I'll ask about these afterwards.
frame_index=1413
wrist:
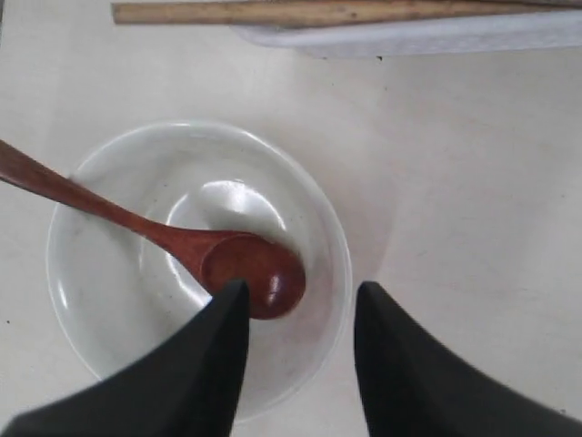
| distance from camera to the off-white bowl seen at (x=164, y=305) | 24.2cm |
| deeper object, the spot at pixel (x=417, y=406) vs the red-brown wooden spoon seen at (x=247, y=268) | the red-brown wooden spoon seen at (x=247, y=268) |
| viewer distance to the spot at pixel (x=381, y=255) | 22.3cm |
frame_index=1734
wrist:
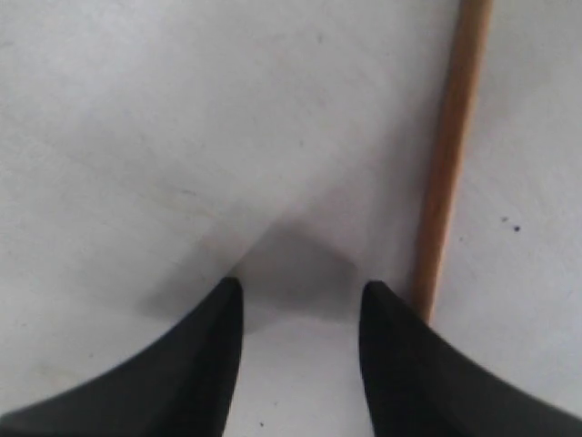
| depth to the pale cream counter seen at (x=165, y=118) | 10.2cm |
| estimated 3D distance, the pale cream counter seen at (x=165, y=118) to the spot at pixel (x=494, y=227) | 8.7cm |
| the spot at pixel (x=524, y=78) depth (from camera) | 10.3cm |
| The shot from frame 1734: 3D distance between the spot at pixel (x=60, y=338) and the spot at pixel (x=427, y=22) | 12.2cm |
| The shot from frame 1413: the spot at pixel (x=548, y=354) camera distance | 21.9cm |
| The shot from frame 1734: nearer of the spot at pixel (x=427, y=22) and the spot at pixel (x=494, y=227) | the spot at pixel (x=427, y=22) |
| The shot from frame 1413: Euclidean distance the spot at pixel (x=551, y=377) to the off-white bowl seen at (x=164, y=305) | 19.8cm |
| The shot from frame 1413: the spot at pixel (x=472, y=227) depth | 21.4cm |
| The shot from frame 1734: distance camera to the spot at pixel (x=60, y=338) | 12.3cm |
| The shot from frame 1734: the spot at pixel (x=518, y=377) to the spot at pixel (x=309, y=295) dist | 7.3cm |
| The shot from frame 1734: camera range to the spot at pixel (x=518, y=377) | 13.9cm |
